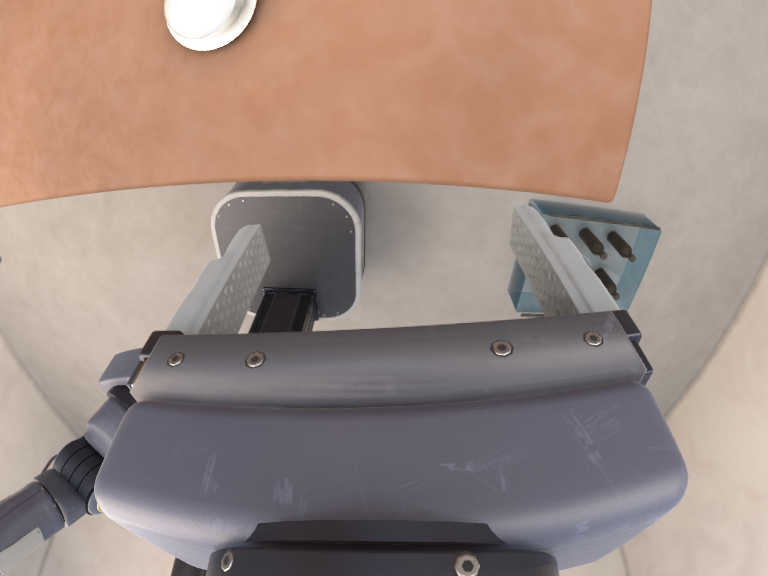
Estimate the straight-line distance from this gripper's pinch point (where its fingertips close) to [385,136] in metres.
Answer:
0.225

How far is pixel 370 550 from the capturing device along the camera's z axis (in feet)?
0.117

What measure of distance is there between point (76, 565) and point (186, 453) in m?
3.987

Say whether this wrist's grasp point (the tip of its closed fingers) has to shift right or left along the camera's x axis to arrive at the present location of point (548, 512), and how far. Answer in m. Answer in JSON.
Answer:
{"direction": "right", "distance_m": 0.022}

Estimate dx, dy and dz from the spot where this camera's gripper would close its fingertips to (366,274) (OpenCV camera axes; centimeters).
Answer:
(-7.0, -2.9, 130.6)

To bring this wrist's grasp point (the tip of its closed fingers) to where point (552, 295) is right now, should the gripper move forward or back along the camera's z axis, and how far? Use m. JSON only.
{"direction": "back", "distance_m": 0.046}

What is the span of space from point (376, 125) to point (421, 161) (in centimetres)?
5.9

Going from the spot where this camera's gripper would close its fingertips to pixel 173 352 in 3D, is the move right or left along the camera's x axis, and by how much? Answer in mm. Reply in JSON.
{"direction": "left", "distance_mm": 51}

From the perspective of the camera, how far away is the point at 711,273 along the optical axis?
141.5 centimetres

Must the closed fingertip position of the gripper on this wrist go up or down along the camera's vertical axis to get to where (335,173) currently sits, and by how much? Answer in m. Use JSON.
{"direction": "up", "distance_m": 0.094}

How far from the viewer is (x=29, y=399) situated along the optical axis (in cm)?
208.0

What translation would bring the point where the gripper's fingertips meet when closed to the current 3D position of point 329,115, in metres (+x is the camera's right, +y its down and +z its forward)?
(-0.054, -0.144, 0.174)

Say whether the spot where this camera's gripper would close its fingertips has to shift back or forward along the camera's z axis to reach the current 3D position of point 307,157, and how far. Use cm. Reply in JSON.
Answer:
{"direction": "forward", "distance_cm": 20.0}

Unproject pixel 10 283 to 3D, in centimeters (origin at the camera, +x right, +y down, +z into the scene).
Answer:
(-238.8, -2.9, 153.4)

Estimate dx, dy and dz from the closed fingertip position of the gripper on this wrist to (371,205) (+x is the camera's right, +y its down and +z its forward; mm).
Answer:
(-45, -267, 1134)

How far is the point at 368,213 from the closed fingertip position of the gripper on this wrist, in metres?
1.179

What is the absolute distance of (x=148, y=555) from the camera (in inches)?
83.23

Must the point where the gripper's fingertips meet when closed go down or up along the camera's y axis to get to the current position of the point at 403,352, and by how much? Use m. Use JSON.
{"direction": "down", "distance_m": 0.037}

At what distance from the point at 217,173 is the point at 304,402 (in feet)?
1.238

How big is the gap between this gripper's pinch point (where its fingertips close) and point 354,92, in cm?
23.0
